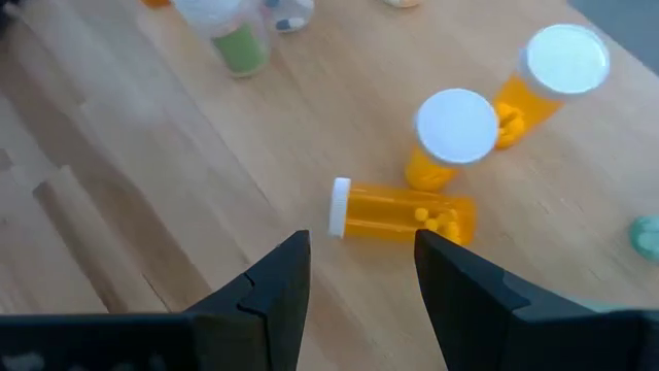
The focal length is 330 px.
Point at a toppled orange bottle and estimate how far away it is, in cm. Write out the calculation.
Pixel: (401, 215)
Edge pixels: (398, 241), (407, 188)
Apparent size = sqrt((407 - 398)**2 + (241 - 188)**2) = 54 px
Real size ~ 2.4 cm
Depth = focal length * real size / apparent size = 330 * 2.4 / 54 = 14.7 cm
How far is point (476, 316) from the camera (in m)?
0.069
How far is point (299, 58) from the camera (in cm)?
18.7
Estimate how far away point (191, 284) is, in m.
0.308
